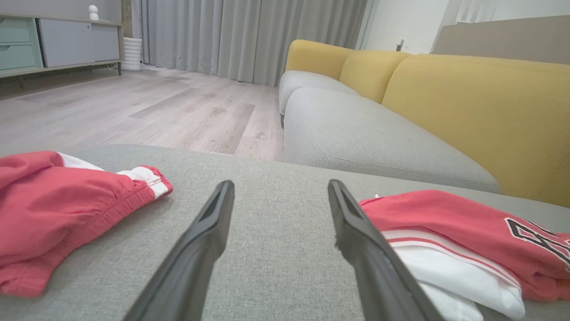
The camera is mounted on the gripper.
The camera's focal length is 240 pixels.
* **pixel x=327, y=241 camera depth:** 243 mm
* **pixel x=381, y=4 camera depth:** 2711 mm
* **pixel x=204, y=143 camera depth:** 1315 mm
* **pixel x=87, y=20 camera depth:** 1883 mm
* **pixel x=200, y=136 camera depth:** 1399 mm
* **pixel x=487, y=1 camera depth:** 1505 mm
